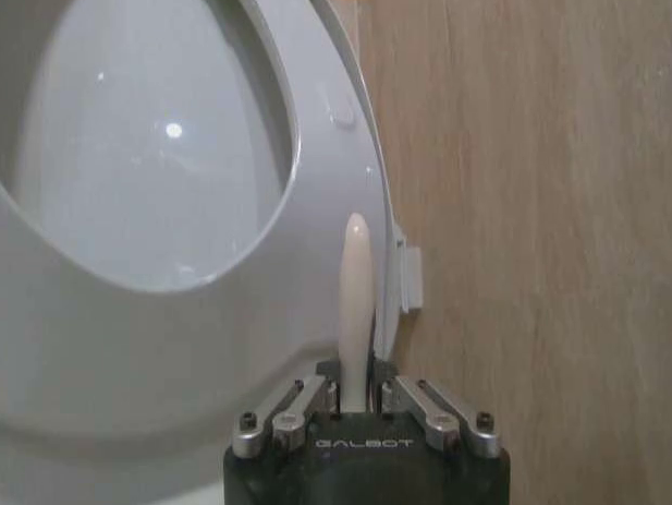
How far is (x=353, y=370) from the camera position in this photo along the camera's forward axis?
17.6cm

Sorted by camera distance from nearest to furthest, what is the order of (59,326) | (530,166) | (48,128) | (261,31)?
1. (59,326)
2. (48,128)
3. (261,31)
4. (530,166)

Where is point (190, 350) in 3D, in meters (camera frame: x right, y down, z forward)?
(-0.098, 0.050, 0.238)

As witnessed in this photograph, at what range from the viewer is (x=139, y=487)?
0.242m

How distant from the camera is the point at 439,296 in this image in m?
0.606

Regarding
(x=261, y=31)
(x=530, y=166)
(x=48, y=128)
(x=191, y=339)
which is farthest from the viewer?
(x=530, y=166)

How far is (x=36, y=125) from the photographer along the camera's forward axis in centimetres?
26.9

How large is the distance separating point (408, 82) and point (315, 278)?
1.750 feet

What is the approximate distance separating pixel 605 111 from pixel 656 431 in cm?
27.2

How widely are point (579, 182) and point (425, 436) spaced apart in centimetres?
42.8

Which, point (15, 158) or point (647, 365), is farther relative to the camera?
point (647, 365)

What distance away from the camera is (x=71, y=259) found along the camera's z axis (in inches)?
7.85

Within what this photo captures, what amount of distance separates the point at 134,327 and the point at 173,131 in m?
0.157

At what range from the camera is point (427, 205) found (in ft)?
2.119

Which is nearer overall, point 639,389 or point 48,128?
point 48,128

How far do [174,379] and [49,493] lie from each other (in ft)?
0.275

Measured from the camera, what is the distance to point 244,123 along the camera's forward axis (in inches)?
14.01

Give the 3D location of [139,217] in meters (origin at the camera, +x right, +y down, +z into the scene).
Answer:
(-0.160, -0.021, 0.290)

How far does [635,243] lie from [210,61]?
0.472m

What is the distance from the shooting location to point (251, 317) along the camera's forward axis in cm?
25.7

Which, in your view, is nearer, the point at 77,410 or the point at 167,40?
the point at 77,410

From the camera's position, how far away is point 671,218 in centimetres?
35.5

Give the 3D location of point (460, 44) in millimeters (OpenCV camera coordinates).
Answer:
(217, -272, 618)
